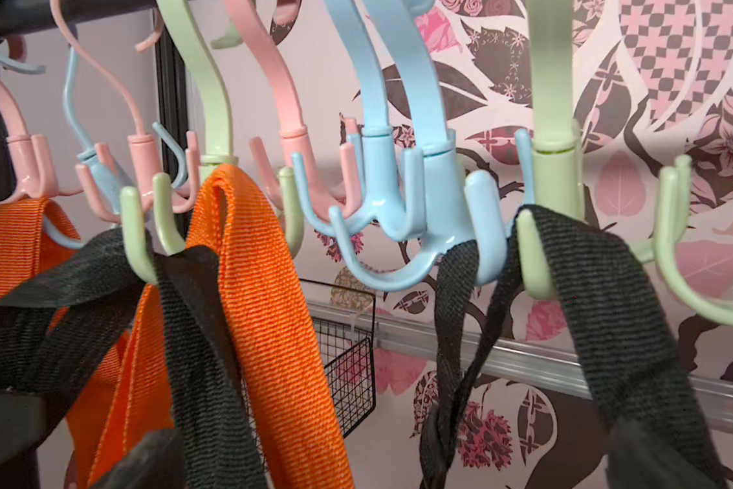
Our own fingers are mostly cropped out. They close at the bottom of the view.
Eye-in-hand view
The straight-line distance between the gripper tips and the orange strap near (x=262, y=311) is 7.5 cm.
